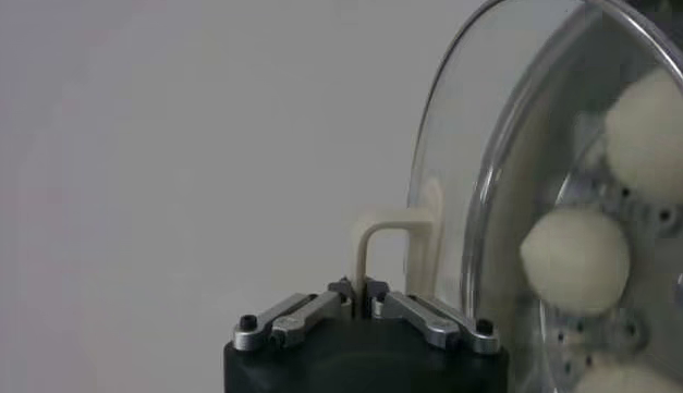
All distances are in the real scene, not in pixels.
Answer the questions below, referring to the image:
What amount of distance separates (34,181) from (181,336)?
0.935ft

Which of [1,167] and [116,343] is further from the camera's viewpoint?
[116,343]

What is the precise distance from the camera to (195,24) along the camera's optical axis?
421 millimetres

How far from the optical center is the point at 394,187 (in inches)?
18.26

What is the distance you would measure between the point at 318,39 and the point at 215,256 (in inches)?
12.07

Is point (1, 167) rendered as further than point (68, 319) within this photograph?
No

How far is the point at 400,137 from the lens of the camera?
44.9cm

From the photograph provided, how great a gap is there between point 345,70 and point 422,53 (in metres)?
0.093

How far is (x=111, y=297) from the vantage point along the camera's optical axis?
1.643 ft

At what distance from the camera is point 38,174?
46.4cm

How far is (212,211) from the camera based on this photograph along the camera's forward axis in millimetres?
466

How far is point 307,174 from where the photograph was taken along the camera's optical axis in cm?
45.7

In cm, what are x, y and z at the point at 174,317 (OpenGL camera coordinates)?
(-23.7, -17.1, -50.6)

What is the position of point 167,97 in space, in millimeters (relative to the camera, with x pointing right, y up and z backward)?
(-215, 122, -439)

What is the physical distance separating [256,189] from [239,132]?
75mm

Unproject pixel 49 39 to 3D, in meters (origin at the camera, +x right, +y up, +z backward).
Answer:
(-0.353, 0.189, -0.429)

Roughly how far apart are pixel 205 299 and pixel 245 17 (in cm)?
37.0

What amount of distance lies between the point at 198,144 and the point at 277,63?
140 mm

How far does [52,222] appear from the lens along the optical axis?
47.8 cm

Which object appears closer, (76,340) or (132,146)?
(132,146)

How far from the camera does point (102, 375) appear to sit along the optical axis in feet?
1.743
